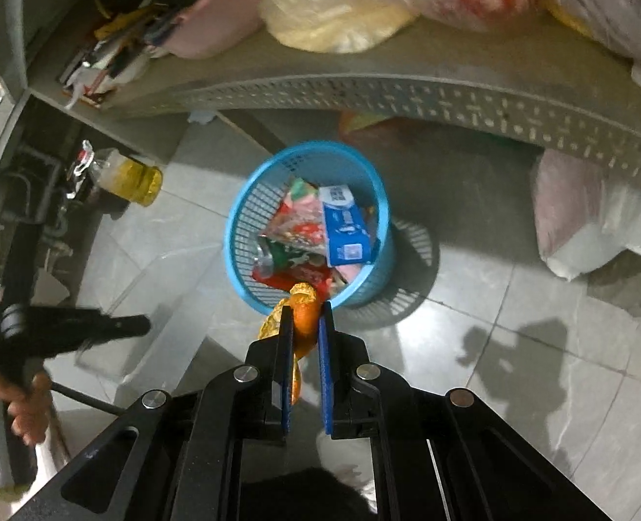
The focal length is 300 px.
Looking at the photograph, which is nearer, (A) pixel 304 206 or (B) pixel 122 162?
(A) pixel 304 206

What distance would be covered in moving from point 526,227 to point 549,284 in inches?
4.26

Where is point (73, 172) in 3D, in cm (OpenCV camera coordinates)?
(-102.8, -34.9, 89.4)

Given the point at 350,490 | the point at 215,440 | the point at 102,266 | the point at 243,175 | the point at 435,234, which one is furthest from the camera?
the point at 102,266

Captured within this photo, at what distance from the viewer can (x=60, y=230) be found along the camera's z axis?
1096mm

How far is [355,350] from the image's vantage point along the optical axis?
9.5cm

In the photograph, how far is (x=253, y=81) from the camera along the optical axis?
28.2 centimetres

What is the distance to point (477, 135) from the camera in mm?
500

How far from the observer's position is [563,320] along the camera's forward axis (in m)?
0.373

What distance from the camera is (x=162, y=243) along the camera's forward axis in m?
0.903

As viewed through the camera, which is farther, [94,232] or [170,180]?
[94,232]

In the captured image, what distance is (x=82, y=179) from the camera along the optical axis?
87.8cm

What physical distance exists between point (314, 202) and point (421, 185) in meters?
0.219

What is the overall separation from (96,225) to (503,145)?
172.7cm

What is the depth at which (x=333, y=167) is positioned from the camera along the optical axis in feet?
1.437

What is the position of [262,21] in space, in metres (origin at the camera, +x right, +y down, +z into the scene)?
(-0.073, -0.306, 0.291)

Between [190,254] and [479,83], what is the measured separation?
0.816 metres
